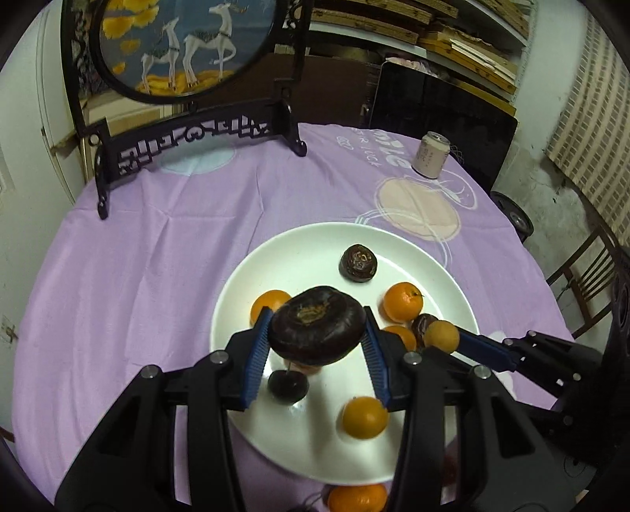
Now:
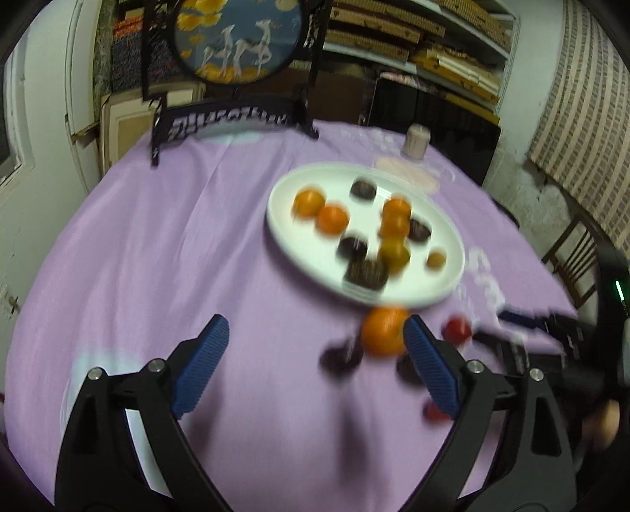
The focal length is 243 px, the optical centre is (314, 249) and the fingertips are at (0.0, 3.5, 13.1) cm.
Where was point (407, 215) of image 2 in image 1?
[416, 315]
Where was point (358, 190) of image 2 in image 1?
[350, 265]
